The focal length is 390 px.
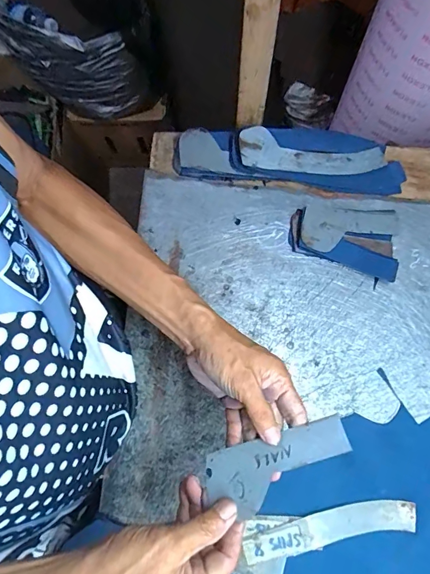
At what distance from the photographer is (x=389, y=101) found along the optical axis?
0.81 metres

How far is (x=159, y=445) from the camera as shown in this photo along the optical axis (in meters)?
0.46

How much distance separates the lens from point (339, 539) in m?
0.43

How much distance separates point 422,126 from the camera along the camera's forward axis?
0.82 metres

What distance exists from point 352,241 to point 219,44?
891mm

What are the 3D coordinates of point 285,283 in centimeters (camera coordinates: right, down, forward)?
(9.6, -0.5, 52.6)

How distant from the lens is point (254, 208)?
0.55 meters

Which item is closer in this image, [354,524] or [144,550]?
[144,550]

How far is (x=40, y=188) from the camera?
36.3cm

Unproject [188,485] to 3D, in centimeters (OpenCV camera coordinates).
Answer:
(-2.3, 17.8, 35.0)

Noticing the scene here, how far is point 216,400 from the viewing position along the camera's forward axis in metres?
0.48

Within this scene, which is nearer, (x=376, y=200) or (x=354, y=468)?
(x=354, y=468)

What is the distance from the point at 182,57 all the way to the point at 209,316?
109.3 centimetres

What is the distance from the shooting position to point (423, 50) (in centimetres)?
67.6

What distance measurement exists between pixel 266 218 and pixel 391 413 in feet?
0.99

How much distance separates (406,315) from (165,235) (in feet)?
1.12

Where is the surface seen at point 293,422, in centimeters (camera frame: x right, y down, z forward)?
(7.1, 12.2, 35.0)

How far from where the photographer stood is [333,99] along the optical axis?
1319mm

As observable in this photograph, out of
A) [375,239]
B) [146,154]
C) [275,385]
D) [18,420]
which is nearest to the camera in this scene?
[18,420]

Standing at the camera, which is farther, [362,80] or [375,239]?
[362,80]

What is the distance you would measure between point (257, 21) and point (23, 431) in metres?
0.45

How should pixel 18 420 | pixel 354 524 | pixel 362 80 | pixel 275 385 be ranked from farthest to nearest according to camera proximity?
pixel 362 80 > pixel 354 524 > pixel 275 385 > pixel 18 420

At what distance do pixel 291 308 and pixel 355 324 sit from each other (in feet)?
0.29
